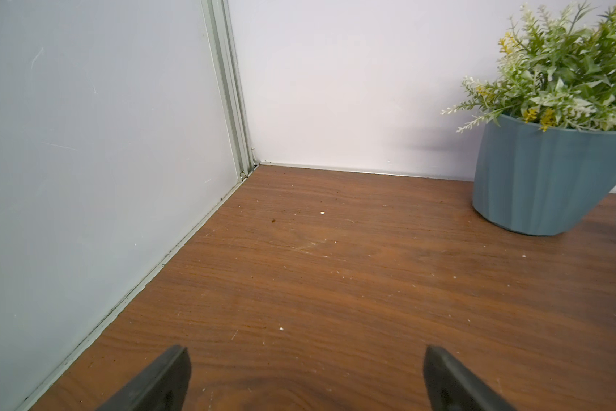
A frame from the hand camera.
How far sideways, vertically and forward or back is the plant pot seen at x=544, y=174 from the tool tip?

right 24.9 centimetres, then up 0.3 centimetres, then forward 17.5 centimetres

